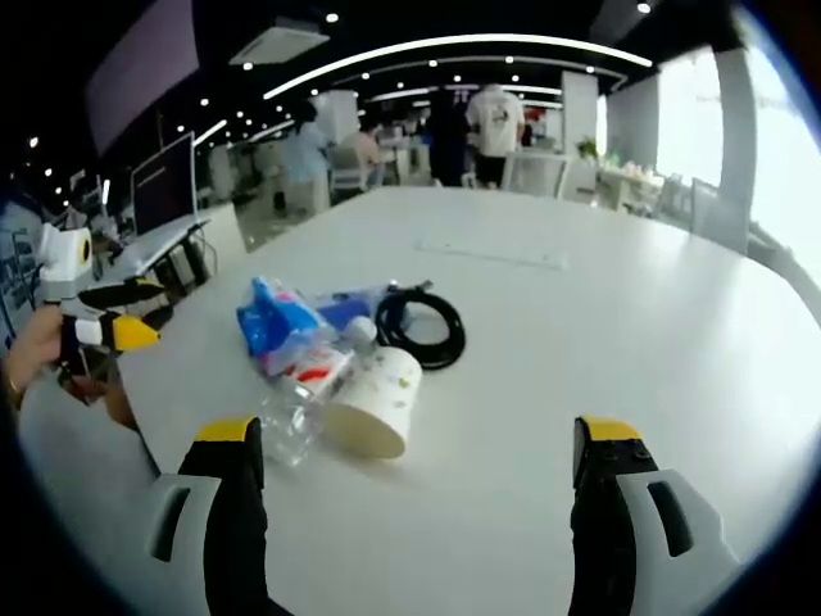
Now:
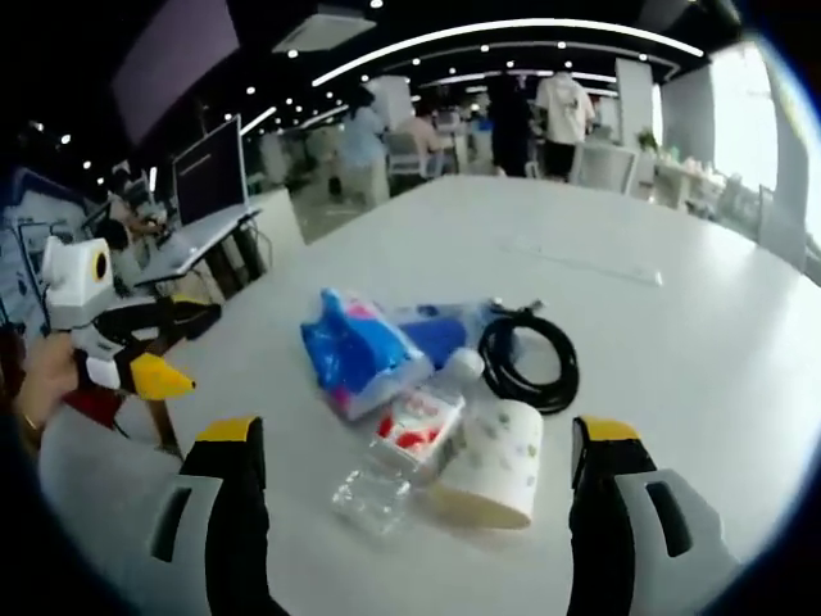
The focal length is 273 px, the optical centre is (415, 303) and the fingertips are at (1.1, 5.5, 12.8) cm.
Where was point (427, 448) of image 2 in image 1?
[321, 383]
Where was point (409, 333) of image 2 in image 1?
[323, 313]
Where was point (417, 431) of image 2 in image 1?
[313, 369]
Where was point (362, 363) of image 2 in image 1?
[280, 332]
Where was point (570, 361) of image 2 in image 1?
[455, 325]
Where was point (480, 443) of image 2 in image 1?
[358, 375]
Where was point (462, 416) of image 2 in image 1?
[352, 364]
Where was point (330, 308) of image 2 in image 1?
[259, 294]
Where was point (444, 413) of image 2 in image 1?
[335, 358]
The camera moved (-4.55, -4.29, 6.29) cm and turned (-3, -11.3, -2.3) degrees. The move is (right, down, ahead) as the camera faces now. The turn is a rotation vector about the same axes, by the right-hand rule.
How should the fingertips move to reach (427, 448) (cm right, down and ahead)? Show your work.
In image 1: (321, 383)
Lens distortion: too large to triangulate
Depth ≈ 16.0 cm
Right of the camera ≈ 0.8 cm
Down from the camera ≈ 9.5 cm
From the fingertips = (right, down, depth) − fingertips = (0.8, 9.5, 16.0) − (1.1, 5.5, 12.8) = (-0.3, 4.0, 3.2) cm
Is that point where the fingertips would close? no
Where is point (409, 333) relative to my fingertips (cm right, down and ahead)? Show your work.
In image 1: (323, 313)
Lens distortion: small
Without the rotation = (323, 313) rotated by (3, 11.3, 2.3) degrees = (380, 296)
Shift in y = 296 − 333 = -37 px
Pixels from centre = 296 − 303 = -7 px
Depth = (focal length × move down − pixels from centre × move ahead) / shift = (273 × (-4.29) − (-7) × 6.29) / (-37) = (-1171.17 − (-44.03)) / (-37) = -1127.14 / (-37) = 30.5 cm
Right of the camera = (x − centre x) × depth / focal length = (409 − 415) × 30.5 / 273 = -0.7 cm
Down from the camera = (y − centre y) × depth / focal length = (333 − 303) × 30.5 / 273 = 3.4 cm
From the fingertips = (right, down, depth) − fingertips = (-0.7, 3.4, 30.5) − (1.1, 5.5, 12.8) = (-1.8, -2.1, 17.7) cm
Is that point where the fingertips would close? no
